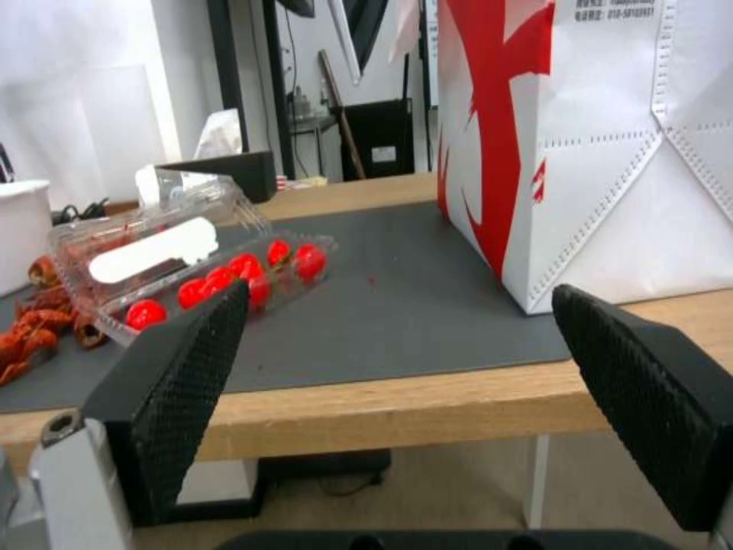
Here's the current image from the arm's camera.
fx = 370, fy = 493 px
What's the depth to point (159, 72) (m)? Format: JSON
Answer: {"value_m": 0.781}
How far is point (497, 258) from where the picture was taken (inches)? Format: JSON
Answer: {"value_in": 12.4}
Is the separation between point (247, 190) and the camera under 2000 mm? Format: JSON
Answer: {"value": true}
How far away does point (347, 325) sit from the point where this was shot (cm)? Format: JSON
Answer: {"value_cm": 30.4}
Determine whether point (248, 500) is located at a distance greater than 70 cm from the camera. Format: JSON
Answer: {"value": true}
